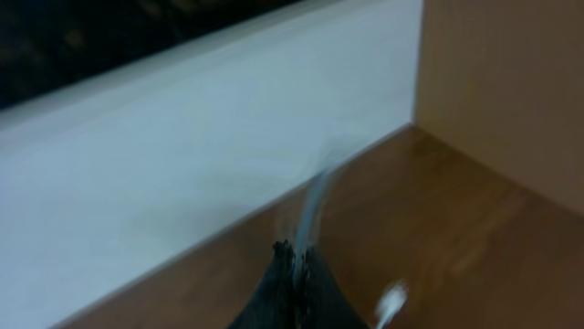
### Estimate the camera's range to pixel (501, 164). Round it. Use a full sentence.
Pixel (501, 164) is at a depth of 0.65 meters.

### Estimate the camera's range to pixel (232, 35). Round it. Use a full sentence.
Pixel (232, 35) is at a depth of 0.48 meters.

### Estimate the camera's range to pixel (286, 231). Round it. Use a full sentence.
Pixel (286, 231) is at a depth of 0.66 meters.

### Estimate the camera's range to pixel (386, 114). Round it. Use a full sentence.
Pixel (386, 114) is at a depth of 0.75 meters.

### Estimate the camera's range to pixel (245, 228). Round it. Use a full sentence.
Pixel (245, 228) is at a depth of 0.68 meters.

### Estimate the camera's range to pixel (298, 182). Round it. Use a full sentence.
Pixel (298, 182) is at a depth of 0.71 meters.

